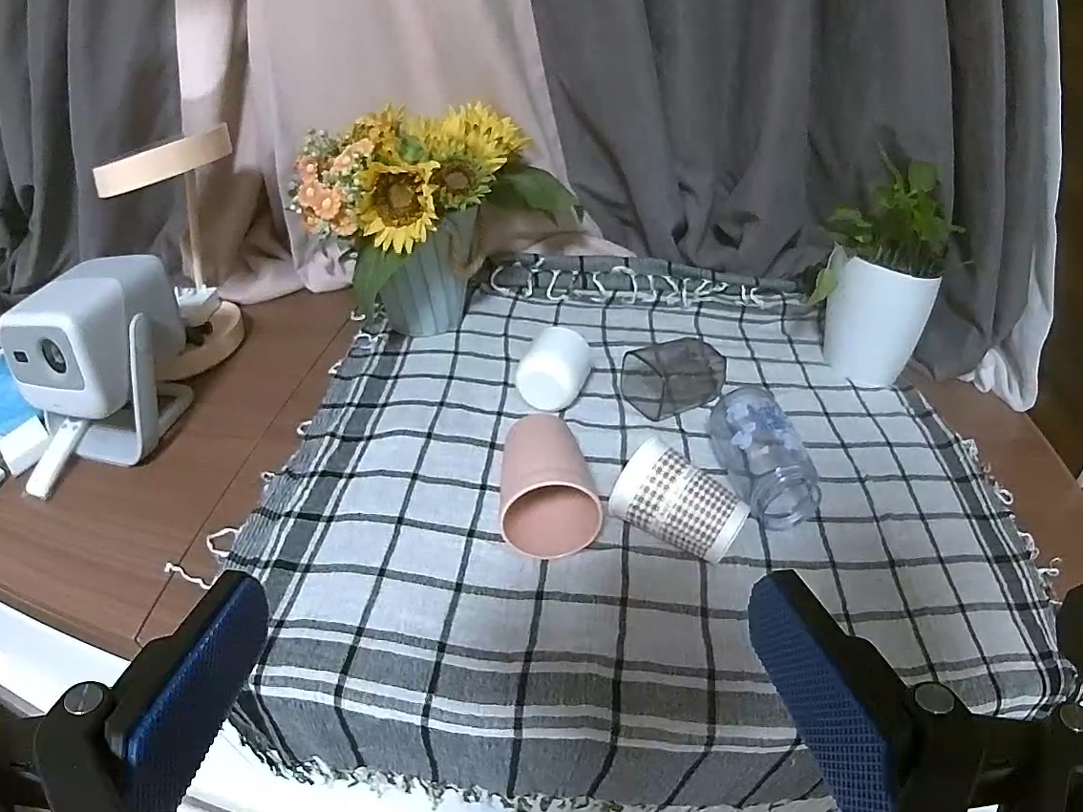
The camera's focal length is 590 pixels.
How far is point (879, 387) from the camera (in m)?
0.607
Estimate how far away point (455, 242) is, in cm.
63.3
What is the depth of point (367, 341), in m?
0.704
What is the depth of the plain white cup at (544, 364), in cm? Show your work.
Actual size ≈ 6.5 cm
Edge pixels: (525, 353), (582, 387)
Size in the image = √((582 - 525)² + (387 - 353)²) = 66 px
Distance = focal length × actual size / size in the image = 590 × 6.5 / 66 = 58.1 cm
